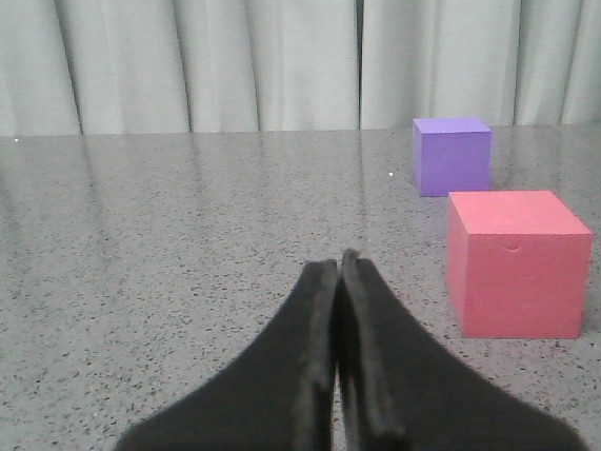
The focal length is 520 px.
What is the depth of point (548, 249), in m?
0.256
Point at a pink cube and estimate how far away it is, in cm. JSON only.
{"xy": [516, 262], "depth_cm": 26.0}
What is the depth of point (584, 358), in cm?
25.9
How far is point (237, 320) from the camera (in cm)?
29.8
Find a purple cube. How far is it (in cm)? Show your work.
Location: (453, 154)
Opposite edges: (413, 157), (489, 157)
Span in pixels = 489 − 413 = 76 px
Real span ≈ 6.8 cm
Distance = focal length × real span ÷ span in pixels = 520 × 6.8 ÷ 76 = 46.5 cm
